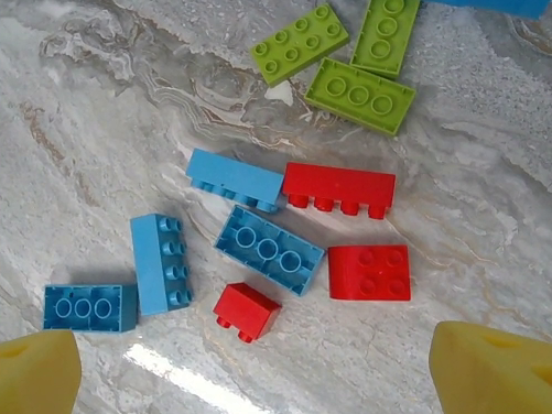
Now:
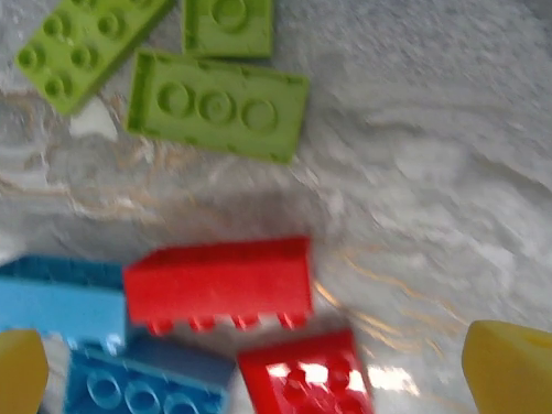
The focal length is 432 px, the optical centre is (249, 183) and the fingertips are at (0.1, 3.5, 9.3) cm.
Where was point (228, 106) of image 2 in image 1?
[367, 96]
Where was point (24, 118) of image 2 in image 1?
[240, 82]
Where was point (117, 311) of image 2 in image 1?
[277, 183]
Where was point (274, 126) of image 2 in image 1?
[390, 112]
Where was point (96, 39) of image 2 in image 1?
[302, 47]
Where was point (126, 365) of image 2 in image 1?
[265, 222]
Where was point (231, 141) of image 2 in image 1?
[363, 116]
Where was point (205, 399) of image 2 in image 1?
[309, 251]
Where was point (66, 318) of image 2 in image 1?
[244, 182]
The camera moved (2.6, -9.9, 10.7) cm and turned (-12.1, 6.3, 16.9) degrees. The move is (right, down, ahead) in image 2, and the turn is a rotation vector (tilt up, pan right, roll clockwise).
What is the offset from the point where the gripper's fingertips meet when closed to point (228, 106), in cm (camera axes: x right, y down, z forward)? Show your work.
In image 1: (367, 96)
Lens distortion: small
Corrected for the turn = (367, 96) rotated by (12.1, -6.3, -16.9) degrees = (279, -27)
Parallax in y = -27 − 106 = -133 px
Pixels from centre = -27 − 183 = -210 px
Depth = (focal length × move down − pixels from centre × move ahead) / parallax = (432 × (-9.9) − (-210) × 10.7) / (-133) = (-4276.8 − (-2247)) / (-133) = -2029.8 / (-133) = 15.3 cm
Right of the camera = (x − centre x) × depth / focal length = (228 − 249) × 15.3 / 432 = -0.7 cm
Down from the camera = (y − centre y) × depth / focal length = (106 − 183) × 15.3 / 432 = -2.7 cm
From the fingertips = (right, down, depth) − fingertips = (-0.7, -2.7, 15.3) − (0.1, 3.5, 9.3) = (-0.8, -6.2, 6.0) cm
If I closed now, would that point be between the fingertips? no
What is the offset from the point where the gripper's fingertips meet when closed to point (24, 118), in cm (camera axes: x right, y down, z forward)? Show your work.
In image 1: (240, 82)
Lens distortion: small
Corrected for the turn = (240, 82) rotated by (12.1, -6.3, -16.9) degrees = (144, -6)
Parallax in y = -6 − 118 = -124 px
Pixels from centre = -6 − 183 = -189 px
Depth = (focal length × move down − pixels from centre × move ahead) / parallax = (432 × (-9.9) − (-189) × 10.7) / (-124) = (-4276.8 − (-2022.3)) / (-124) = -2254.5 / (-124) = 18.2 cm
Right of the camera = (x − centre x) × depth / focal length = (24 − 249) × 18.2 / 432 = -9.5 cm
Down from the camera = (y − centre y) × depth / focal length = (118 − 183) × 18.2 / 432 = -2.7 cm
From the fingertips = (right, down, depth) − fingertips = (-9.5, -2.7, 18.2) − (0.1, 3.5, 9.3) = (-9.6, -6.2, 8.9) cm
If I closed now, would that point be between the fingertips? no
